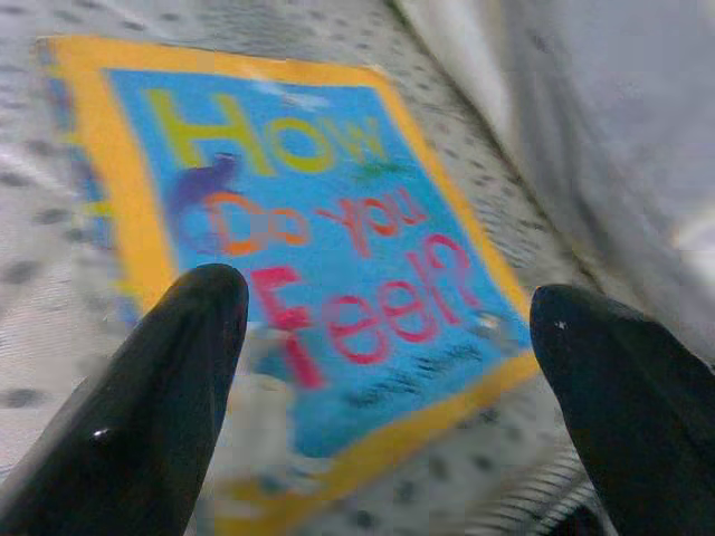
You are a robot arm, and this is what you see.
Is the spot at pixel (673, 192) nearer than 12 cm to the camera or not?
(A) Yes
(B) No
B
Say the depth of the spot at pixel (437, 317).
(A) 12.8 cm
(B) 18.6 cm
B
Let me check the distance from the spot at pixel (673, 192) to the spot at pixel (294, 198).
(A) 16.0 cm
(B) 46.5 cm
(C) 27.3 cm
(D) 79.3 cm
A
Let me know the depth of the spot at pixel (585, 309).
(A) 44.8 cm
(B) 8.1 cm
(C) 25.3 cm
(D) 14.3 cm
B
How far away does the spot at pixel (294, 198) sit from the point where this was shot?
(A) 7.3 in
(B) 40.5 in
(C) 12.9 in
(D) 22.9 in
A
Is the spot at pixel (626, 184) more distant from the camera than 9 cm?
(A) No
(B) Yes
B
